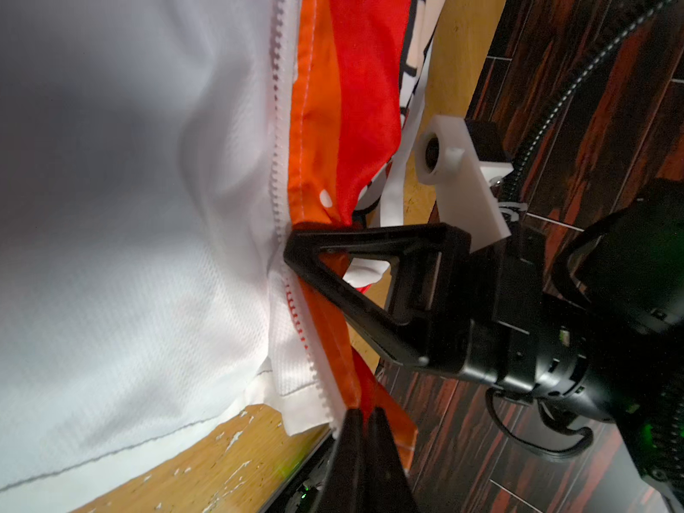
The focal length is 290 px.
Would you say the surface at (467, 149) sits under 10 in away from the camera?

Yes

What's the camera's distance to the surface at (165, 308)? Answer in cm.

9.7 cm

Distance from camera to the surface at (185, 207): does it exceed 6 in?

No

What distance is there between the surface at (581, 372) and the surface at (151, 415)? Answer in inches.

7.0 in

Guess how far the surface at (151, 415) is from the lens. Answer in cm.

10.6 cm

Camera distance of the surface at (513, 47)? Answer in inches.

19.2 in

